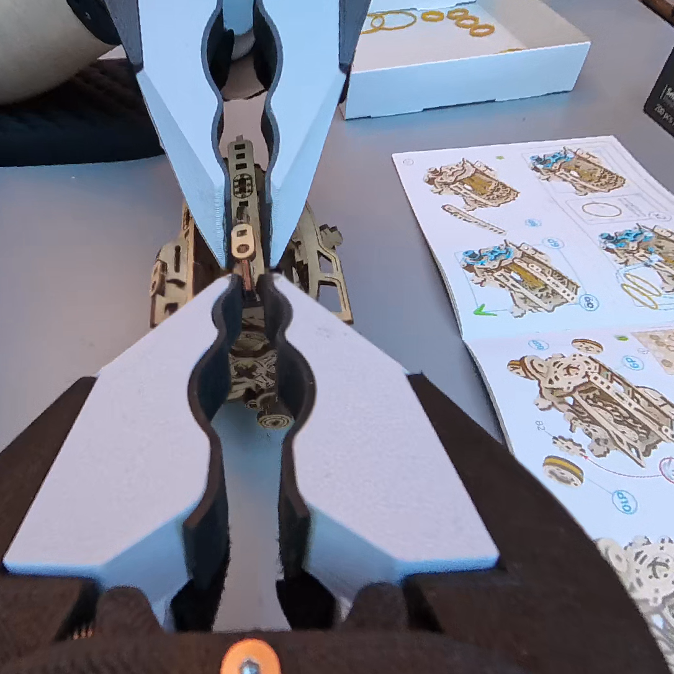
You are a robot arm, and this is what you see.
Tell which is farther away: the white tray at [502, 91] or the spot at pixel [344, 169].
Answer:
Farther: the white tray at [502, 91]
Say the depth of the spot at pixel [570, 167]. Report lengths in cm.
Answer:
The camera is 32.7 cm from the spot at pixel [570, 167].
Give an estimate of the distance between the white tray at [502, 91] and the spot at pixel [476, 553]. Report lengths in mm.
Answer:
Somewhere around 375 mm.
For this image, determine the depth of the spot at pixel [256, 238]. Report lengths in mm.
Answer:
153 mm or so.
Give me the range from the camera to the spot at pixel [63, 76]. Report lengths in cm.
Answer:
About 29.4 cm from the camera.
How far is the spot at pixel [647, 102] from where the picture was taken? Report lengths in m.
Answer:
That's 0.365 m.
